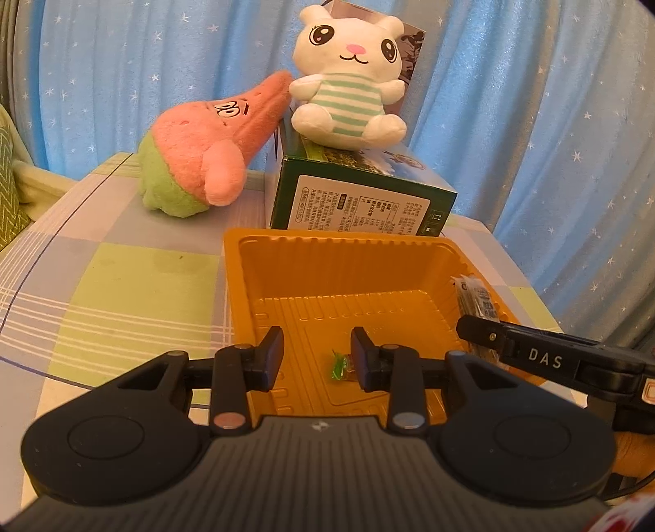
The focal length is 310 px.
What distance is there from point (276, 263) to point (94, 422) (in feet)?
0.802

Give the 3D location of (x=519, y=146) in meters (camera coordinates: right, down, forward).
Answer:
(0.416, -0.233, 0.506)

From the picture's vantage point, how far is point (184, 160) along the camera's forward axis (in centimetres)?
31.3

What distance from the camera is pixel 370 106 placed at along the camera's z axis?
0.286 m

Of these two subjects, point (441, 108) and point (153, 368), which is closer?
point (153, 368)

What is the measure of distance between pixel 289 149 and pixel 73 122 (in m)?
0.931

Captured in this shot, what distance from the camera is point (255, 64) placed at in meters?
0.568

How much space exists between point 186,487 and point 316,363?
0.229 metres

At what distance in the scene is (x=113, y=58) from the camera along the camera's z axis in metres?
0.552

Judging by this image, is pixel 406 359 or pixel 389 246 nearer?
pixel 406 359

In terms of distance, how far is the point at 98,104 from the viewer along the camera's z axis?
0.644m

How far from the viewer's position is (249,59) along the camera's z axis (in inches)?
22.08

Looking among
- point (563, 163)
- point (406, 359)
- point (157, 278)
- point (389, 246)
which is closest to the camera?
point (406, 359)

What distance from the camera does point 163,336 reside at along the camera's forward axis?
0.238 meters

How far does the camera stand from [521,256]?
723 mm

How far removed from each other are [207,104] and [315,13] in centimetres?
18.2

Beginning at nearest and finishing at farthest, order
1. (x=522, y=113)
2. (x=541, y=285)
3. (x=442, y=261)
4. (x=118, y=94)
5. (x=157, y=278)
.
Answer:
(x=157, y=278) < (x=442, y=261) < (x=522, y=113) < (x=118, y=94) < (x=541, y=285)

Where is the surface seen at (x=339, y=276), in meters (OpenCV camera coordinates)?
(0.021, 0.019, 0.322)

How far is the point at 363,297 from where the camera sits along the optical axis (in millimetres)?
340

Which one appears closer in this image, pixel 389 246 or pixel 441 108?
pixel 389 246

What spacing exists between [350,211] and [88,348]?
0.292 meters

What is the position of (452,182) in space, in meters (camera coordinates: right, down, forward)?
(0.323, -0.185, 0.677)

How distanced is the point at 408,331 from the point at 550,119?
0.627 metres
